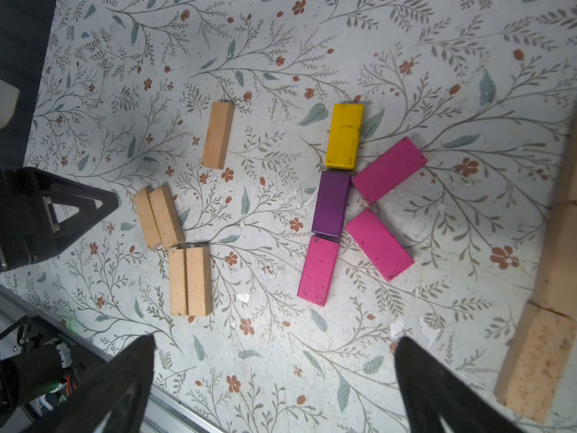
Operator: Camera directions only: what left/right, up/down and forward/back move takes the purple block near (x=329, y=215) to the yellow block near (x=343, y=143)? Answer in mm. Positive means right and up and forward.
Robot: (14, 67, -1)
Operator: Moving right, would the gripper be retreating from the magenta block near (x=403, y=160)?
Robot: no
